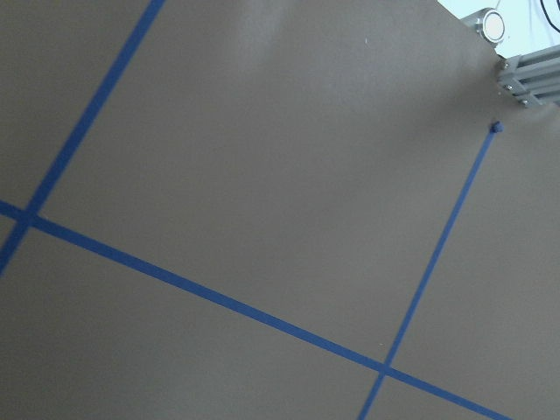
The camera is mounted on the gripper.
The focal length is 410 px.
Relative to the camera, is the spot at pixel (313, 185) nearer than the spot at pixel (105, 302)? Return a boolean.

false

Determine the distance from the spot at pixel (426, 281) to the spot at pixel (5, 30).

Measured in 3D, the distance from the spot at pixel (426, 281) to the spot at pixel (5, 30) is 47.6 centimetres.

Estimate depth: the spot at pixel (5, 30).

In this image, the depth of the spot at pixel (5, 30) is roughly 30.9 centimetres.

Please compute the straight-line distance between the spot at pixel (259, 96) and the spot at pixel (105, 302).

Taking depth into account, the spot at pixel (259, 96) and the spot at pixel (105, 302) are 23.2 centimetres apart.

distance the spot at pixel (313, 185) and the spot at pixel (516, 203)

Taking depth into account, the spot at pixel (313, 185) and the spot at pixel (516, 203) are 29.7 centimetres apart.

